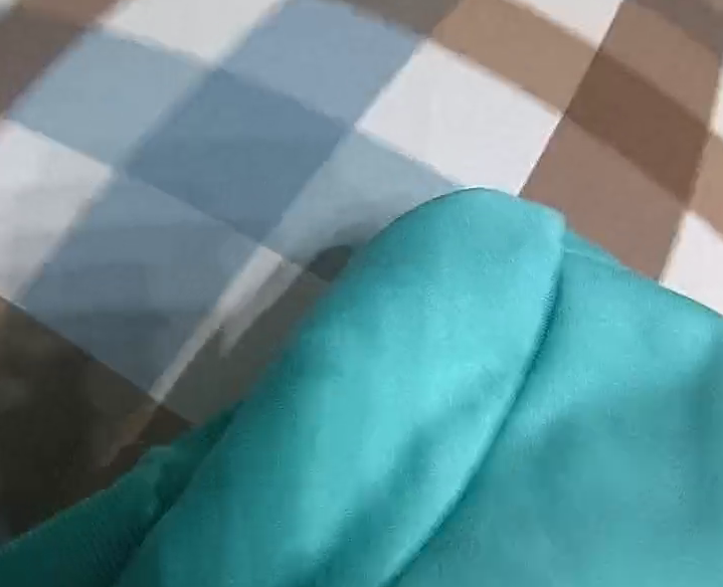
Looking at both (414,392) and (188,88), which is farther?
(188,88)

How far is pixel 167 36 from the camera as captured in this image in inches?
9.21

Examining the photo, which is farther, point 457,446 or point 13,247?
point 13,247

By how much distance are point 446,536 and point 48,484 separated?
0.382 ft

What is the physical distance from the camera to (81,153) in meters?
0.21

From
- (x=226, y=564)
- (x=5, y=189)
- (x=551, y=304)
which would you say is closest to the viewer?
(x=226, y=564)

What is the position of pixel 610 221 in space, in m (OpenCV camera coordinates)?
(0.095, -0.032, 0.223)

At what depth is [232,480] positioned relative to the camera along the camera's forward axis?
0.12 metres

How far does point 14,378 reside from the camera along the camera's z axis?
17.0 cm

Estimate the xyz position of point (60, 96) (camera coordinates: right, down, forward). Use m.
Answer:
(-0.109, -0.084, 0.217)

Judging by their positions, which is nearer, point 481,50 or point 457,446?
point 457,446

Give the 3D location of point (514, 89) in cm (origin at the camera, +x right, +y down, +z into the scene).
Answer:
(6.5, -8.6, 24.3)

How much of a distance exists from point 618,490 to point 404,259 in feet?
0.23

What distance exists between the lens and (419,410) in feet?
0.42

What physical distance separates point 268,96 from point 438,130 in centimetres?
6.2

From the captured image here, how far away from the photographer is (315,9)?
24.8cm

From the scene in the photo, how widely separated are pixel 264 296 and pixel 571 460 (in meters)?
0.10

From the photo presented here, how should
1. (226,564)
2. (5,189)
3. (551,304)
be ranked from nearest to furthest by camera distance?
1. (226,564)
2. (551,304)
3. (5,189)

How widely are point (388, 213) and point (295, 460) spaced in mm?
111

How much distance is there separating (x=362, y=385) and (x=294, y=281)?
7.4cm

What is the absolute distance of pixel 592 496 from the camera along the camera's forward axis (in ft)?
0.42

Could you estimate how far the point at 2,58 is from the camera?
0.737 ft

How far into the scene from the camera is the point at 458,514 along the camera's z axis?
124mm
